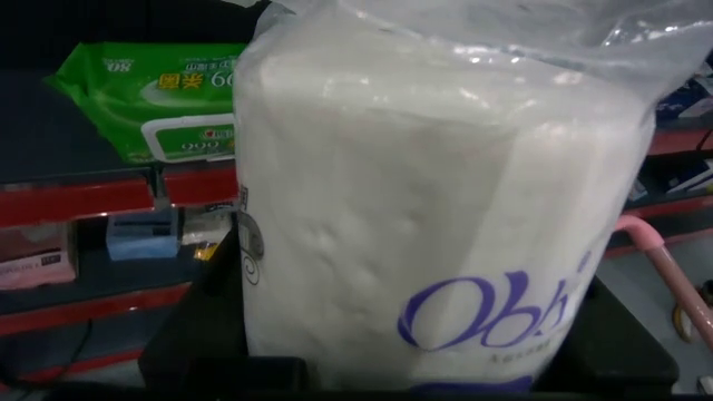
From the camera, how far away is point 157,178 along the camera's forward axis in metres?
0.356

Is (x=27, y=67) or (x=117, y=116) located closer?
(x=117, y=116)

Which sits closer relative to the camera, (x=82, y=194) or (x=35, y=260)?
(x=82, y=194)

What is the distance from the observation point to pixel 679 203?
1102 millimetres

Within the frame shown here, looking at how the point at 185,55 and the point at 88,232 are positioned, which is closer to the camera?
the point at 185,55

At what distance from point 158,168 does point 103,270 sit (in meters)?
0.470

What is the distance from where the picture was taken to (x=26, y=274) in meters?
0.629

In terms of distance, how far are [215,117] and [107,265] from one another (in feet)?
1.850

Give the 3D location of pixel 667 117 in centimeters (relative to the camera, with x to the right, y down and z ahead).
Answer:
(53.0, -14.6, 61.9)

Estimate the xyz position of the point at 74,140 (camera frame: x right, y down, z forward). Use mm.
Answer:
(-274, -60, 352)

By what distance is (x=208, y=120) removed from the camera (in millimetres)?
297

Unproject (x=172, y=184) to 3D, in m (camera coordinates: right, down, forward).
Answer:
(-0.182, -0.018, 0.360)

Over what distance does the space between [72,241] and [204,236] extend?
0.231m

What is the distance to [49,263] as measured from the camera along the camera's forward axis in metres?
0.640

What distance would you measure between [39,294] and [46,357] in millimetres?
463

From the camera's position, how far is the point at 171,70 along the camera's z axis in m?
0.289

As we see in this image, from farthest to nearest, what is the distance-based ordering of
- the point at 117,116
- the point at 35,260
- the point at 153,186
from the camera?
the point at 35,260, the point at 153,186, the point at 117,116

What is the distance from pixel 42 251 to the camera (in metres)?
0.643

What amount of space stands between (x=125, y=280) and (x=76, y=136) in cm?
42.9

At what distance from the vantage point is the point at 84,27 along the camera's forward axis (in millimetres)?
412

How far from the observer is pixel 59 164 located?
339mm

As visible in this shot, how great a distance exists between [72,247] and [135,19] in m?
0.461

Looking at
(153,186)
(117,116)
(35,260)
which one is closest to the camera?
(117,116)
